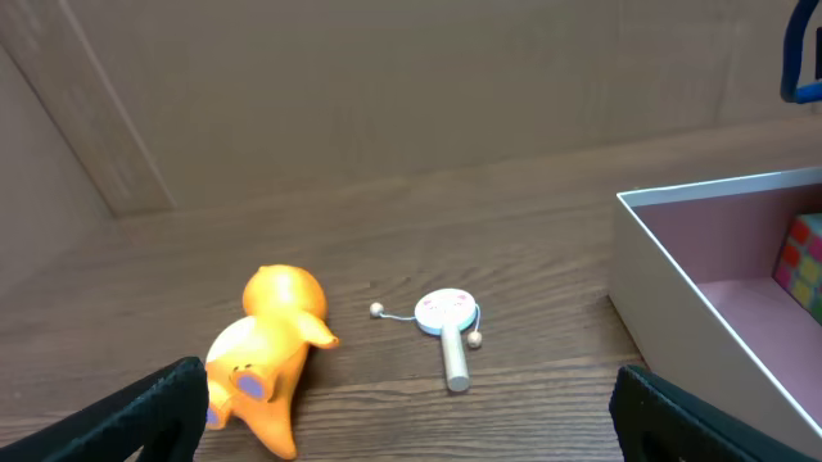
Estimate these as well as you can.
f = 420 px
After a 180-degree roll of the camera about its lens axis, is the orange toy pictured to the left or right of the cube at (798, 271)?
Right
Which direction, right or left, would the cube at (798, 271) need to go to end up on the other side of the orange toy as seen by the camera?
Left
